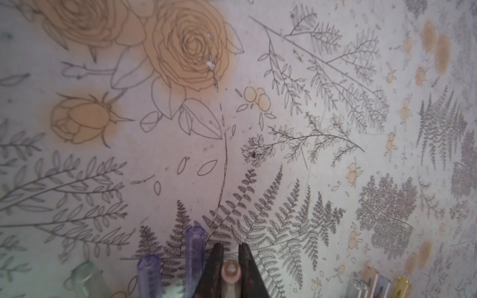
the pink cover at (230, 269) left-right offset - left by 0.001 m
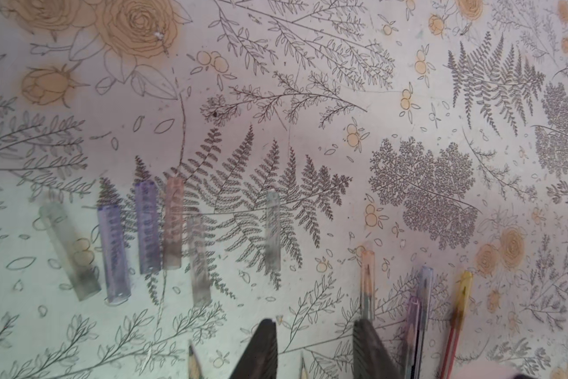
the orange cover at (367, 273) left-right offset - right by 0.037 m
